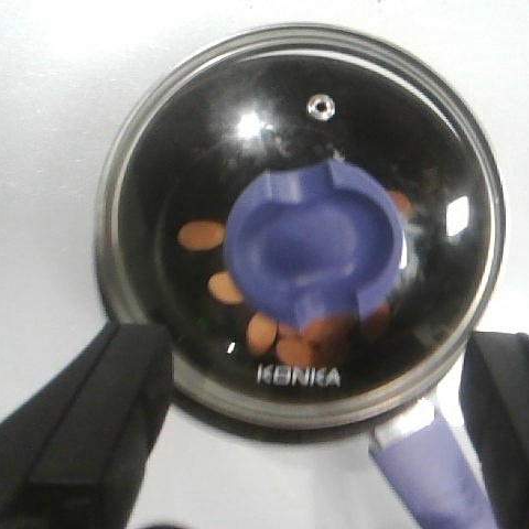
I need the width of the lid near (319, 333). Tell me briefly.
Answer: About 16.7 centimetres, judging by the image.
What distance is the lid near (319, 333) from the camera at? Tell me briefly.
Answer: 22.3 centimetres, roughly.
